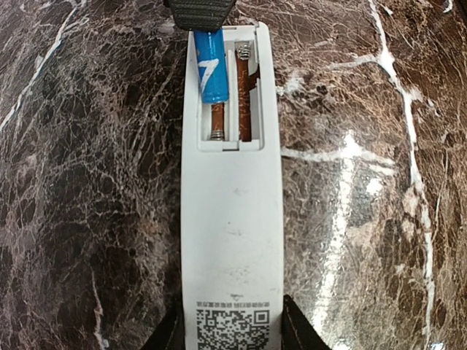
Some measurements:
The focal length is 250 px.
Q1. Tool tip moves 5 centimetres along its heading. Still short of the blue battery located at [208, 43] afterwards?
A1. no

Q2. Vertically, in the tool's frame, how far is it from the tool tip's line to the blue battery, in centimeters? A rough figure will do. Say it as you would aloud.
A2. up: ten centimetres

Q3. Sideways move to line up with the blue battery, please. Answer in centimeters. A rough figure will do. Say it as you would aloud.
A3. left: one centimetre

